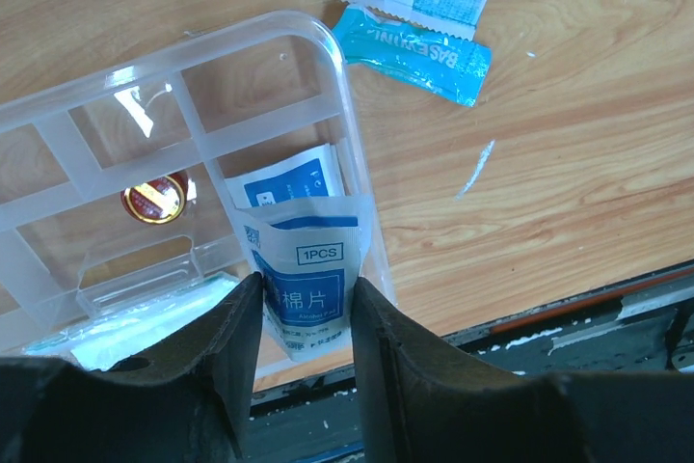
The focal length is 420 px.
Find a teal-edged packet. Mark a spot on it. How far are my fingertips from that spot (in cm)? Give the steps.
Where the fingertips would meet: at (305, 284), depth ~ 14.9 cm
Teal-edged packet: at (428, 58), depth ~ 16.8 cm
Ahead = object depth - fingertip depth = 16.8 - 14.9 = 1.9 cm
Right of the fingertips ~ 5.0 cm
Down from the fingertips ~ -8.9 cm
Distance = sqrt(ahead**2 + right**2 + down**2) = sqrt(1.9**2 + 5.0**2 + (-8.9)**2) = 10.4 cm
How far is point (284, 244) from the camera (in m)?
0.118
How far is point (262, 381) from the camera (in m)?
0.255
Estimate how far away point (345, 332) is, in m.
0.140
